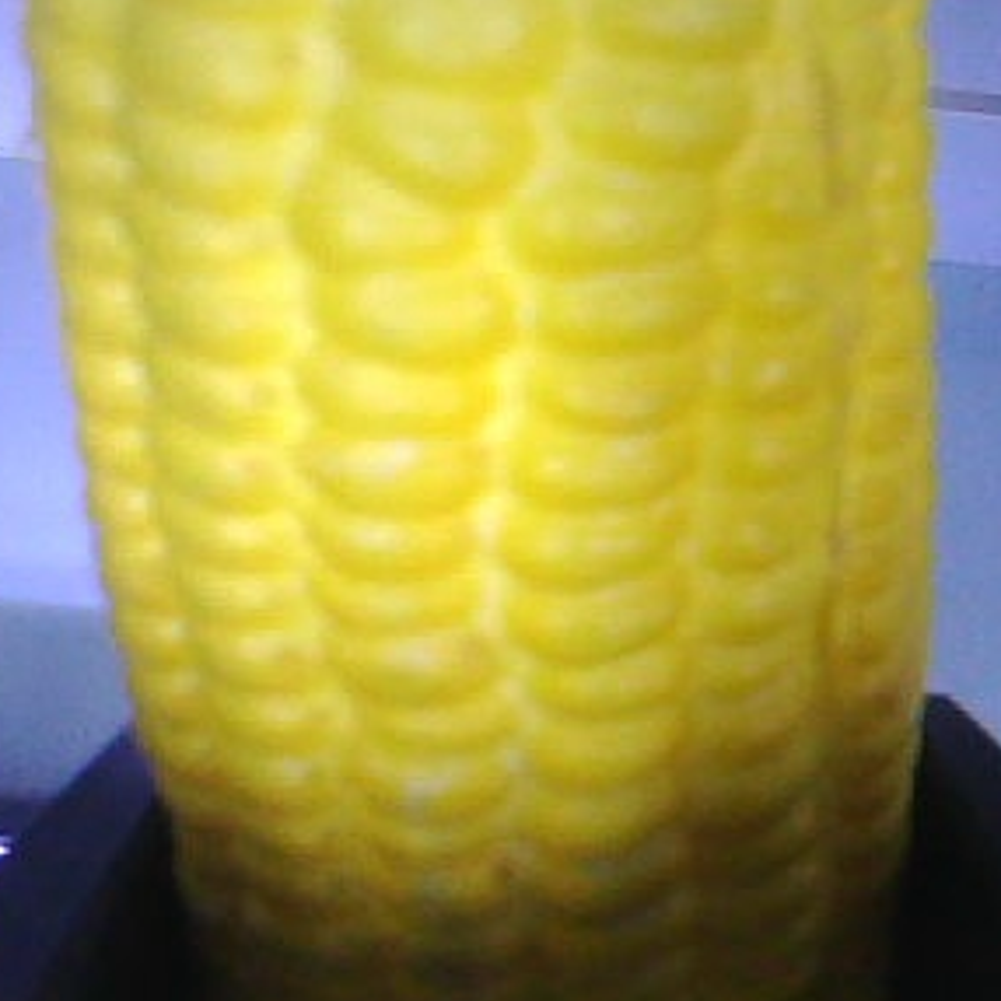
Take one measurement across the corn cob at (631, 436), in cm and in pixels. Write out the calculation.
Physical size ≈ 4.3 cm
Opposite edges: (87, 447), (930, 431)
Size in the image = √((930 − 87)² + (447 − 431)²) = 843 px
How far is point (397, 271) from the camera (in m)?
0.073
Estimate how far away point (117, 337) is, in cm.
8.0
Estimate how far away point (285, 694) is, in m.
0.082
